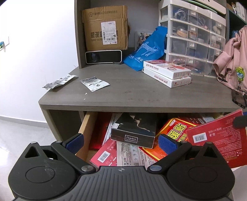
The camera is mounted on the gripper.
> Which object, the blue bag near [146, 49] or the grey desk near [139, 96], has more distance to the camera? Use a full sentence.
Of the blue bag near [146, 49] and the grey desk near [139, 96], the one farther from the camera is the blue bag.
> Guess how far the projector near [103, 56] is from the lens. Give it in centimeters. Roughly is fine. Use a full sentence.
Relative to the camera, the projector near [103, 56] sits at a depth of 59 cm.
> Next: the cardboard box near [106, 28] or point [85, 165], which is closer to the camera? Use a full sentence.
Between the cardboard box near [106, 28] and point [85, 165], the one closer to the camera is point [85, 165].
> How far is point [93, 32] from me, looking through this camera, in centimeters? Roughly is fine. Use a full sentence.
Point [93, 32] has a depth from the camera of 51 cm.
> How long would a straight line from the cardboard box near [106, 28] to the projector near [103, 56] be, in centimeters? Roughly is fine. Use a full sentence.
The cardboard box near [106, 28] and the projector near [103, 56] sit about 16 cm from each other.
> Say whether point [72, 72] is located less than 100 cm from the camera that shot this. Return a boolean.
true
